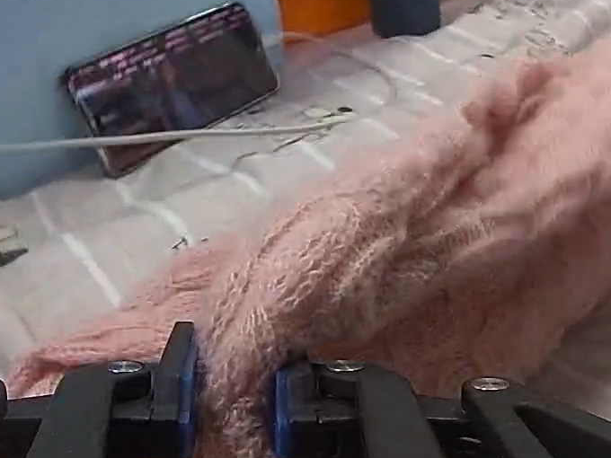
Sorting detections by x ascending, would the pink knit sweater seen at (449, 254) come after or before an object sitting exactly at the image centre?
after
Swinging the camera to the right, is the phone seen at (190, 76) lost from view earlier or later than the middle of the current shot?
earlier
